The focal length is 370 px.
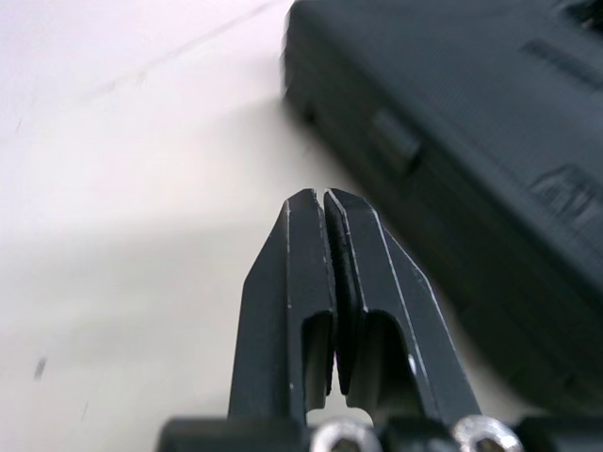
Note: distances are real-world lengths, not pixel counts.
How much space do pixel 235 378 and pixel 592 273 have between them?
0.350 ft

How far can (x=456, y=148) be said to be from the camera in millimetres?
131

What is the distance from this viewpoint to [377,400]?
6.3 centimetres

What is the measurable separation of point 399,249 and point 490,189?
0.073 meters

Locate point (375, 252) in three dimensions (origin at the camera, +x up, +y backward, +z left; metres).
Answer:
(-0.005, -0.066, -0.013)

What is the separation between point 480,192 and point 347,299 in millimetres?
86

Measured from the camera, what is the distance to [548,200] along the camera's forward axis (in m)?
0.120

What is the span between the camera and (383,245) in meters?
0.067

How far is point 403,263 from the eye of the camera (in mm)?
65

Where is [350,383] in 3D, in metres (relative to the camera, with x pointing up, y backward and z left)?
(-0.028, -0.066, -0.009)

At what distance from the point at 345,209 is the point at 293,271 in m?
0.019

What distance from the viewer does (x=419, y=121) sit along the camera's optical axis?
14.1 centimetres

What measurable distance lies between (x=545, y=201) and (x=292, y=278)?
10.1 cm

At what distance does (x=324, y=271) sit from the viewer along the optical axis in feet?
0.205

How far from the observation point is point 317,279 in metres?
0.061

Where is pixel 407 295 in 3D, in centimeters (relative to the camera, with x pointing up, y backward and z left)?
(-1.1, -6.1, -1.7)

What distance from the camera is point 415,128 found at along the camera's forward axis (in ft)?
0.463
